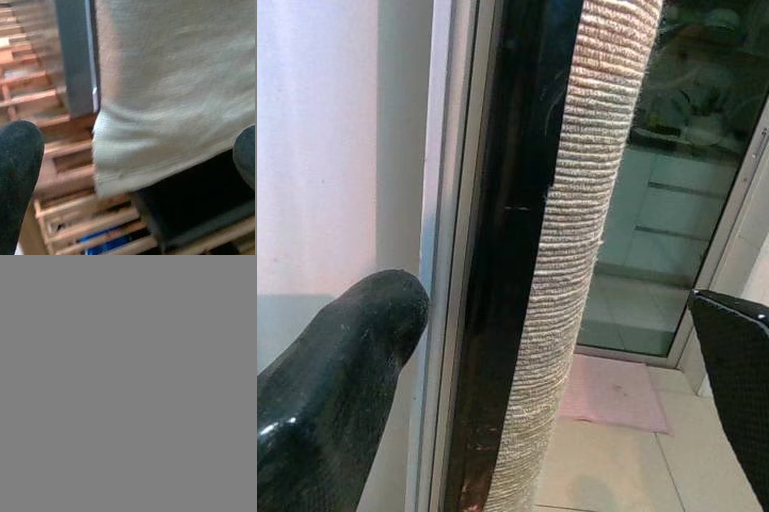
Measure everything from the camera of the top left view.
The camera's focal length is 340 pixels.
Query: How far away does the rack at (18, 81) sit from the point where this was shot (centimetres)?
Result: The depth of the rack at (18, 81) is 36.3 centimetres.
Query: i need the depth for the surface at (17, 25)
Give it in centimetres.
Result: In camera coordinates, the surface at (17, 25) has a depth of 48.4 centimetres.
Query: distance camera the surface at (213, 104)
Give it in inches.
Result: Measured from the camera, the surface at (213, 104) is 8.5 inches away.
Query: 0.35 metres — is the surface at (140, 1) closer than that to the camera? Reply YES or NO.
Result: YES
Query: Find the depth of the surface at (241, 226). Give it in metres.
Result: The camera sees the surface at (241, 226) at a depth of 0.412 metres.
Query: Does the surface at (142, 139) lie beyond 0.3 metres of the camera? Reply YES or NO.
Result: NO
